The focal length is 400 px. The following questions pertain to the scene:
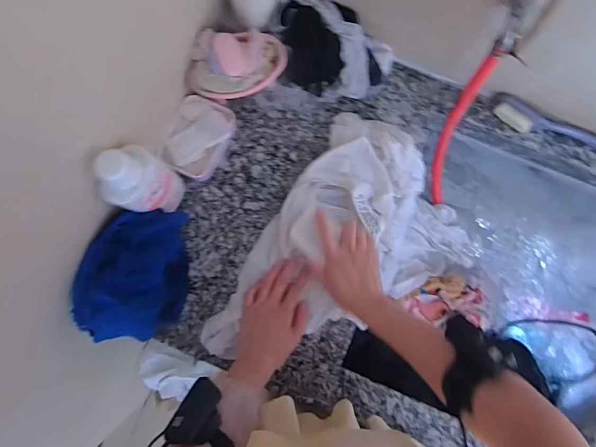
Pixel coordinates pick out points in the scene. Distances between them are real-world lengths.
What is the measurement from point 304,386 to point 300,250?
8.19 inches

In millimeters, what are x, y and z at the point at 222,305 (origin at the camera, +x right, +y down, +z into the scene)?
(-120, 126, 652)

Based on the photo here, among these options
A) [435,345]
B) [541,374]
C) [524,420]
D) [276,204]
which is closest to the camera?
[524,420]

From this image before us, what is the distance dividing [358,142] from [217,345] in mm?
392

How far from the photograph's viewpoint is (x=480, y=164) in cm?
81.1

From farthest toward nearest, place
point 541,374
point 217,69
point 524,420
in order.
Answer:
point 541,374 → point 217,69 → point 524,420

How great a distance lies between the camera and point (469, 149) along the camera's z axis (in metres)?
0.81

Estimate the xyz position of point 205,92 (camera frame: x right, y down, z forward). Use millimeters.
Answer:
(-146, -209, 614)

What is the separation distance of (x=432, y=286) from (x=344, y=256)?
0.24 metres

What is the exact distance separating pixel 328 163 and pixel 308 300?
0.22m

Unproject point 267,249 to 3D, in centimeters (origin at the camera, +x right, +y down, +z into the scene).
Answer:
(-4.9, 3.9, 66.0)

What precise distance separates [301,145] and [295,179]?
62 mm

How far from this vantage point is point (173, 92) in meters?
0.66

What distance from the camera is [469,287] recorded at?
0.78 meters

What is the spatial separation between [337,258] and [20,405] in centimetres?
47.5

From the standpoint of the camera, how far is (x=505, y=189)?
0.81 meters

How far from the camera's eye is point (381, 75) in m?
0.67

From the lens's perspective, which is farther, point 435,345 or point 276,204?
point 276,204

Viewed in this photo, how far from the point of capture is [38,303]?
1.891ft

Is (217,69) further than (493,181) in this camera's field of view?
No

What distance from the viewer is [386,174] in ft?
2.16

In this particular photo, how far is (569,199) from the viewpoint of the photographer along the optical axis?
810 millimetres
